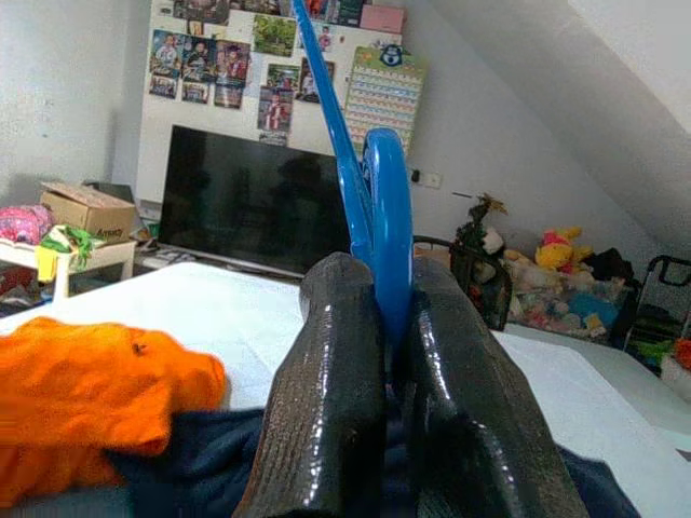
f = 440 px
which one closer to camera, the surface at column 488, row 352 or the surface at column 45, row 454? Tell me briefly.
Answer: Going with the surface at column 488, row 352.
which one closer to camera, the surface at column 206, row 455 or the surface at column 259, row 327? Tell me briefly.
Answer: Going with the surface at column 206, row 455.
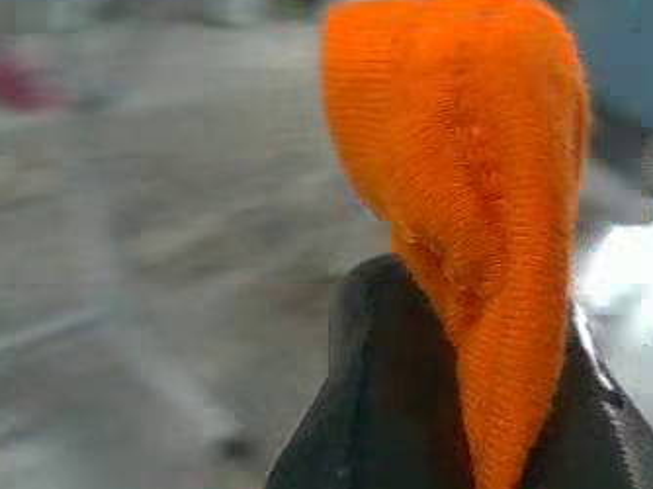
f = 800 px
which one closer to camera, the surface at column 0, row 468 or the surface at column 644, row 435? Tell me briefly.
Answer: Going with the surface at column 644, row 435.
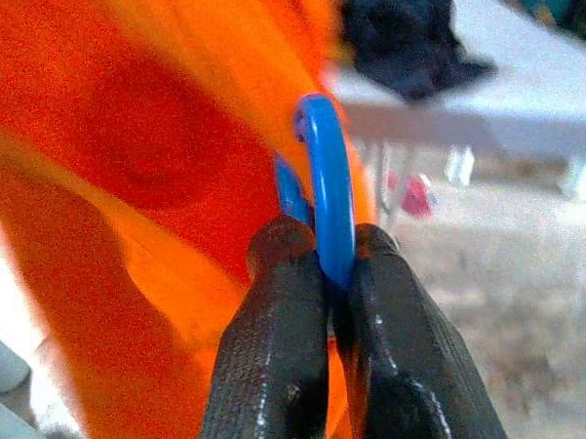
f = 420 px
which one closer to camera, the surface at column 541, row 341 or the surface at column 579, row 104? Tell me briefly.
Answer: Going with the surface at column 579, row 104.
